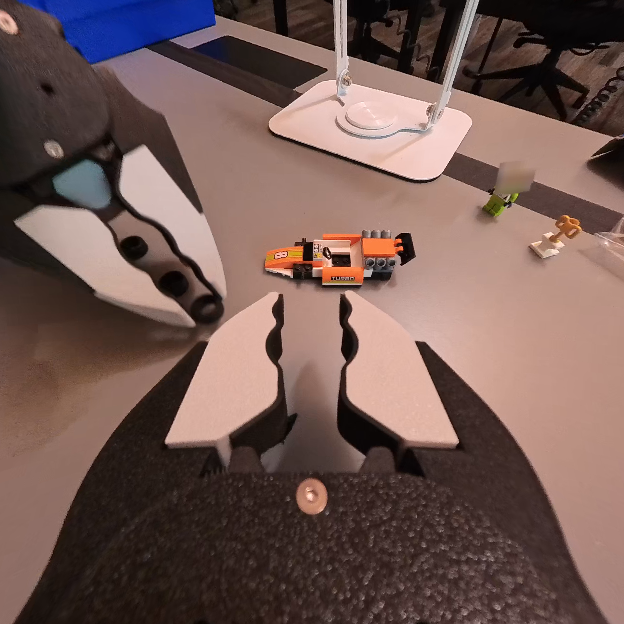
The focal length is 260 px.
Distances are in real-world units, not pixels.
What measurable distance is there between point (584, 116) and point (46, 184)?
168.0 centimetres

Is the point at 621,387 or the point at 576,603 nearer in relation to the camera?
the point at 576,603

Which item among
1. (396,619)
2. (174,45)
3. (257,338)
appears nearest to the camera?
(396,619)

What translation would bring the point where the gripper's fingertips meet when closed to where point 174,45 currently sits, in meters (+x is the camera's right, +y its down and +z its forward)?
(-0.253, -0.480, 0.337)

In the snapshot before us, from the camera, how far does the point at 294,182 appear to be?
28.5 centimetres

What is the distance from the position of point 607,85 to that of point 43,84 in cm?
161.7

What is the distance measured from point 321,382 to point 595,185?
356mm

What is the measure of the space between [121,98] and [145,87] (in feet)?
1.317

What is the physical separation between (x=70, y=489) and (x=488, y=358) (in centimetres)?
27.5

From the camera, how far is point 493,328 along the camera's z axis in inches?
7.74

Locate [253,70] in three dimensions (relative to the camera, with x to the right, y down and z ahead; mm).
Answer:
(-96, -395, 428)

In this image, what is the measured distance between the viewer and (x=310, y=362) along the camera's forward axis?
0.610 feet

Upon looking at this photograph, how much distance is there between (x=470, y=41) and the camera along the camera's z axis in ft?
5.690

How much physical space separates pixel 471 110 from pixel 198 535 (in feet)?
1.627

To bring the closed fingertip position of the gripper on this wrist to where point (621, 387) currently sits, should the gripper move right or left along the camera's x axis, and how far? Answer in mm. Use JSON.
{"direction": "right", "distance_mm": 206}

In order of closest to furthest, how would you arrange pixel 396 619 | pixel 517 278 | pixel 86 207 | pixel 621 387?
pixel 396 619
pixel 86 207
pixel 621 387
pixel 517 278

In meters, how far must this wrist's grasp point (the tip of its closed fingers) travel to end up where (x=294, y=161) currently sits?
0.232

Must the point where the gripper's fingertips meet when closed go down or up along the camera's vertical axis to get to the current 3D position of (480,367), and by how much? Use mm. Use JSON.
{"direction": "down", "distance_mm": 47}

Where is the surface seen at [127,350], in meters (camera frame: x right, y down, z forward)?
(-0.136, 0.028, 0.192)

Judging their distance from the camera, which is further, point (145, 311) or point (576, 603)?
point (145, 311)

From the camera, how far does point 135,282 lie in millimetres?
144

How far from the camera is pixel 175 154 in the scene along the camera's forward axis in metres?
0.142

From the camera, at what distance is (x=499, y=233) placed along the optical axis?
0.800 ft

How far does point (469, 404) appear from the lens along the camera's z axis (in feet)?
0.235

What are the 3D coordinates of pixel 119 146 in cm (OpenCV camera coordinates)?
(-9.5, -8.1, 12.9)

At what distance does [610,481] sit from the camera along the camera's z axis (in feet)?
0.490

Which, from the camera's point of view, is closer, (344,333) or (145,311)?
(344,333)
